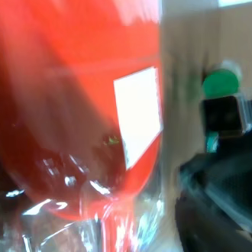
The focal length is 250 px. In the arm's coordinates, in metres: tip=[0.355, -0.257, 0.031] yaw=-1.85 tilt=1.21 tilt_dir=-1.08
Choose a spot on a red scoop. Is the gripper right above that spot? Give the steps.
Red scoop: pixel (54, 92)
Spot straight below the gripper: (19, 197)
Gap right in the image: about 0.013 m
Gap up in the image: about 0.056 m
Image right, in the arm's axes = (cos(yaw), sin(yaw)) = (cos(-1.85), sin(-1.85)) = (-0.276, -0.961)
Image up, in the arm's axes = (-sin(yaw), cos(yaw)) = (0.961, -0.276)
Move = gap right * image right + gap up * image up = 0.013 * (-0.276, -0.961) + 0.056 * (0.961, -0.276) = (0.050, -0.028) m
Target = tip + move = (0.355, -0.257) + (0.050, -0.028) = (0.405, -0.285) m
Distance to move = sqrt(0.050^2 + (-0.028)^2) = 0.057 m
Lined up (within 0.02 m)? 0.057 >= 0.02, so no
